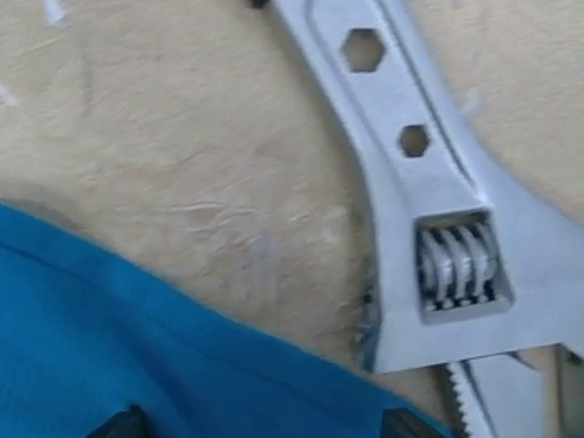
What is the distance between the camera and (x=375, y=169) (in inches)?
5.86

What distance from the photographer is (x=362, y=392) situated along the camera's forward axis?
154mm

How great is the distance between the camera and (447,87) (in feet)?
0.494

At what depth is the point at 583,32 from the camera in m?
0.167

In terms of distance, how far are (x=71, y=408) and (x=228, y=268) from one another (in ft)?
0.142

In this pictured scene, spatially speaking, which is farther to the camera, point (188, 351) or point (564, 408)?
point (564, 408)

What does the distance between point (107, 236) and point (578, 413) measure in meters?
0.113

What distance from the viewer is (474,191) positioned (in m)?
0.153

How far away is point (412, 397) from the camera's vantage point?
0.166 meters

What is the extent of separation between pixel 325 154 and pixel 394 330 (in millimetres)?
40

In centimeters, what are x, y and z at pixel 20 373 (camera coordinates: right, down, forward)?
(-5.5, 3.1, 14.4)

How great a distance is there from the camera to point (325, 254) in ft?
0.520

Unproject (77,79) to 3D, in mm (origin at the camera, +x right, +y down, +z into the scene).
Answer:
(-42, -28, 143)

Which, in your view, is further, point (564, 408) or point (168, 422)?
point (564, 408)

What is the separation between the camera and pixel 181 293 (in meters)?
0.144

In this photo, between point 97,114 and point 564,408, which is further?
point 564,408

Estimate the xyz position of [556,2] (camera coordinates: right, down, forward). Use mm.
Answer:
(59, -49, 165)

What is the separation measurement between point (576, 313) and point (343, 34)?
7.8 centimetres

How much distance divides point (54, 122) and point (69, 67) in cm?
1.1

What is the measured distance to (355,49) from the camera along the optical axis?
0.484 feet

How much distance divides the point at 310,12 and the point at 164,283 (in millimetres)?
60
